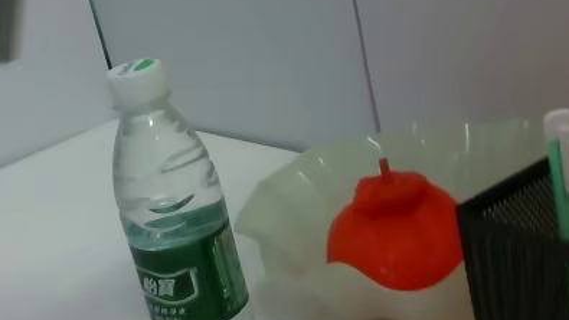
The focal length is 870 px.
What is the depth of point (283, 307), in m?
0.548
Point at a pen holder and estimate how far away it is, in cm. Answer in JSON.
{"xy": [539, 286], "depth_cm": 34.7}
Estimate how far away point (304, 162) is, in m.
0.609
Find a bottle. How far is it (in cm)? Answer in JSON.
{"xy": [167, 185], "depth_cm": 46.8}
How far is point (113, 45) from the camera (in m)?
0.999
